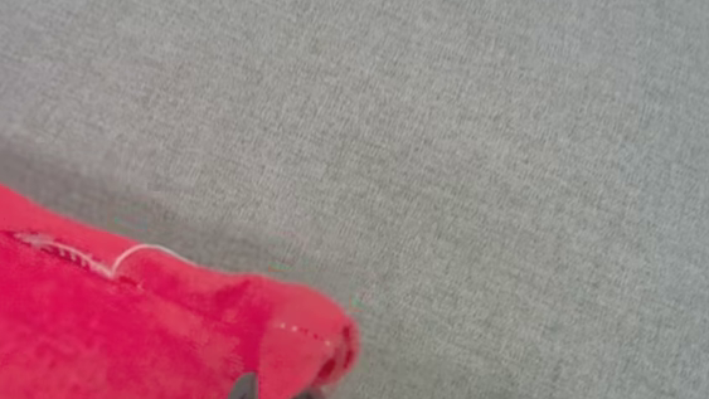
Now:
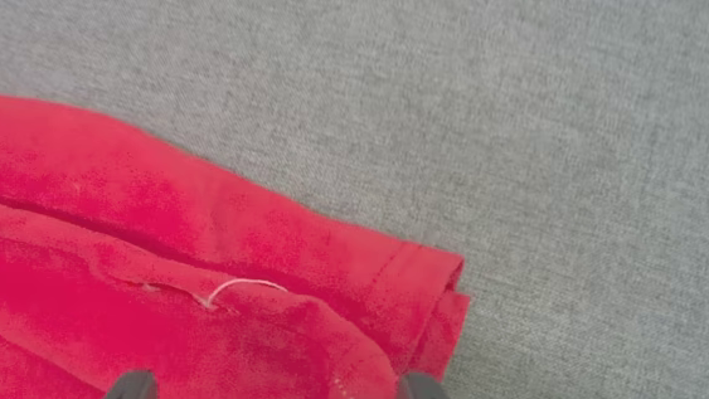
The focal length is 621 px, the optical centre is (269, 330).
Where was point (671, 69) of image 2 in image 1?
[580, 299]
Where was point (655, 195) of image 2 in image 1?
out of view
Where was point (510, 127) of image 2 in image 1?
[417, 348]
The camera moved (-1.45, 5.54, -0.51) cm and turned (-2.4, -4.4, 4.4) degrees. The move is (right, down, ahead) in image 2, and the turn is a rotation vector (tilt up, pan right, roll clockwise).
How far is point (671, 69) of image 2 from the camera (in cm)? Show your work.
Same point in image 1: (580, 299)
Lens distortion: too large to triangulate
Depth ≈ 18.9 cm
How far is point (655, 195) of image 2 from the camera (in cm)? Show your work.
Same point in image 1: out of view, so can't triangulate
Depth ≈ 18.1 cm
